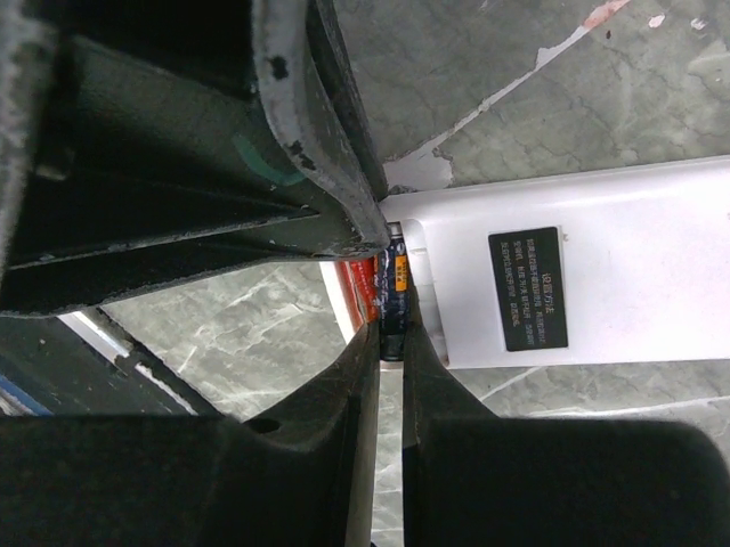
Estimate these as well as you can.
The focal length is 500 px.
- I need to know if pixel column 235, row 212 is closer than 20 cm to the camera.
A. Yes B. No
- A. Yes
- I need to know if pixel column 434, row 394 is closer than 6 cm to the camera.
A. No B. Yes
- A. No
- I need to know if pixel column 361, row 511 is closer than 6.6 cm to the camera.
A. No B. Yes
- A. No
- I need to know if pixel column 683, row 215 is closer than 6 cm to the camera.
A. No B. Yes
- A. No
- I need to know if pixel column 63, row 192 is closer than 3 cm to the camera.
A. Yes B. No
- B. No
